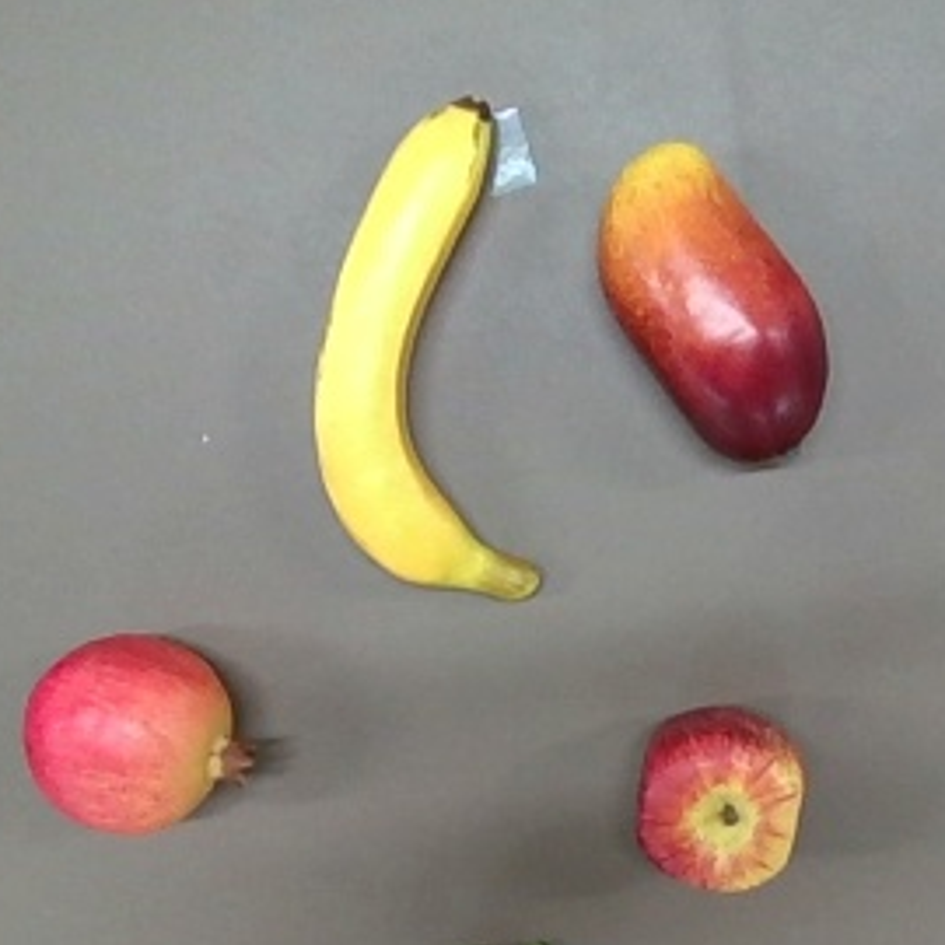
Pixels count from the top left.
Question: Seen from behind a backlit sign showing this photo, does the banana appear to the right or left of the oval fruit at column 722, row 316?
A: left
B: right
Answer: B

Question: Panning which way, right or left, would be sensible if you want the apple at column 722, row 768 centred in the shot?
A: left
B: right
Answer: B

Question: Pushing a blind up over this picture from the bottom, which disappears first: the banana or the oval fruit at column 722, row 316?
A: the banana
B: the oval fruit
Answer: A

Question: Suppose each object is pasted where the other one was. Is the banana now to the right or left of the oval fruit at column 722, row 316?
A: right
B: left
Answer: A

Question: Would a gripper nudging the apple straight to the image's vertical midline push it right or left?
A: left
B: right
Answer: A

